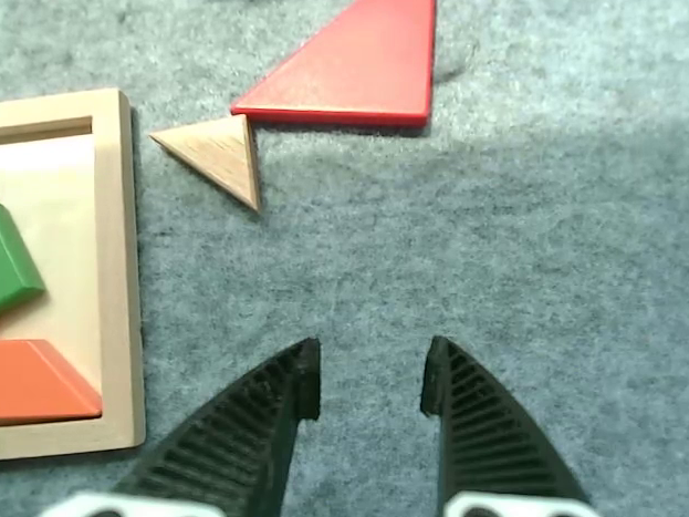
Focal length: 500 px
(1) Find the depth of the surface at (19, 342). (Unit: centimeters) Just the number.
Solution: 16.6
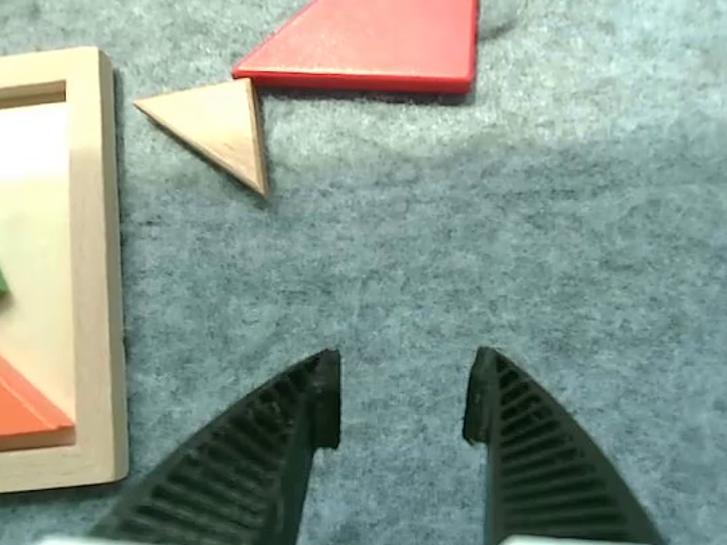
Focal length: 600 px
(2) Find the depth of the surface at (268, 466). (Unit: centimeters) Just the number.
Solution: 9.3
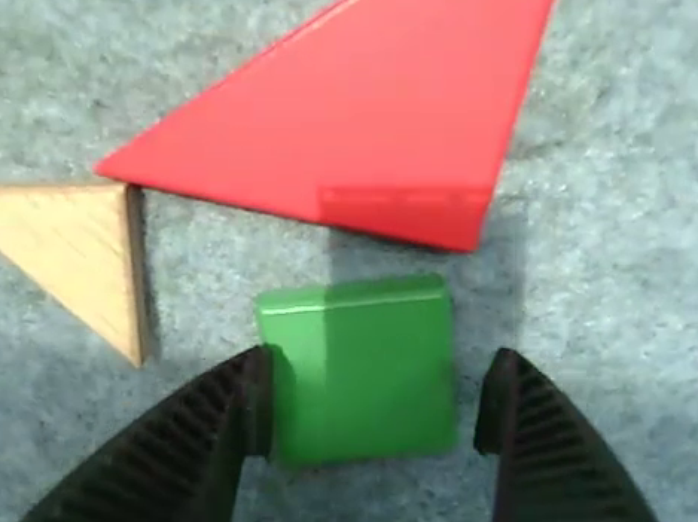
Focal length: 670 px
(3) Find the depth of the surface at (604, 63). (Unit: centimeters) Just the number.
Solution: 11.8
